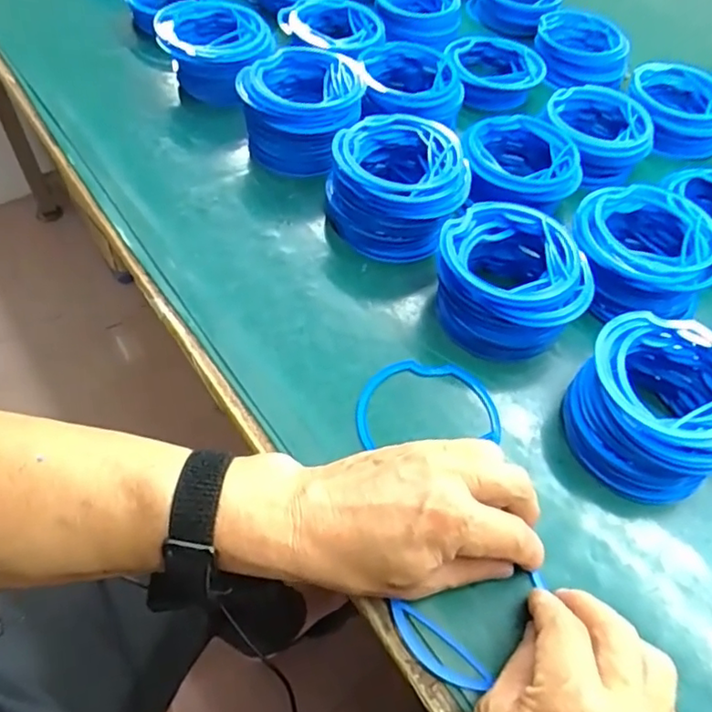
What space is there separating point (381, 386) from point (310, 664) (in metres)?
0.75

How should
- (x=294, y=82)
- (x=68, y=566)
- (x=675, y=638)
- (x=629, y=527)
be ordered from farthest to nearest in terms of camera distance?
(x=294, y=82), (x=629, y=527), (x=675, y=638), (x=68, y=566)

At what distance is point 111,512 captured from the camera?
0.947 ft

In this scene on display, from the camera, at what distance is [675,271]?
1.439ft

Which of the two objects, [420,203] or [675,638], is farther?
[420,203]

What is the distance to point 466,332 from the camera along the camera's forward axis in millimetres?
427

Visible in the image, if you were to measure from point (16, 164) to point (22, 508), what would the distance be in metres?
1.43

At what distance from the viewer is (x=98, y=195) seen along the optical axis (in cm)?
48.9

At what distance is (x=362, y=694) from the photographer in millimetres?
958

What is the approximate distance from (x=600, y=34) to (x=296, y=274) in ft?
1.59

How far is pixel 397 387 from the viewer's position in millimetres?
413

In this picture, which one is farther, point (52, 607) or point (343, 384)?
point (52, 607)

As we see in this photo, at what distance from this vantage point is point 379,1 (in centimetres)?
68.9

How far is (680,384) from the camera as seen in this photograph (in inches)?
16.20

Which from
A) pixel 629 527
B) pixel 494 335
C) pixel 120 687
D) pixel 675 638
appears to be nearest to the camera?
pixel 675 638

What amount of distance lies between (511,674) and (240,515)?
0.495ft

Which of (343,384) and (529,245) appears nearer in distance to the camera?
(343,384)

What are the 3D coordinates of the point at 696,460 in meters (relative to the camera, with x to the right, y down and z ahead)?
(0.201, 0.062, 0.354)

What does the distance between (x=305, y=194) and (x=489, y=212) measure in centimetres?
16.5

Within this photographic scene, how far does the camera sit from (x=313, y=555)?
0.957ft

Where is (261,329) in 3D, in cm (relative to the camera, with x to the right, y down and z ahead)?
(-6.7, -1.9, 42.9)

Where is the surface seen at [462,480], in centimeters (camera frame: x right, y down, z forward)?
(5.4, 6.3, 30.6)

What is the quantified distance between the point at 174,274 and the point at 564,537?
32.1cm
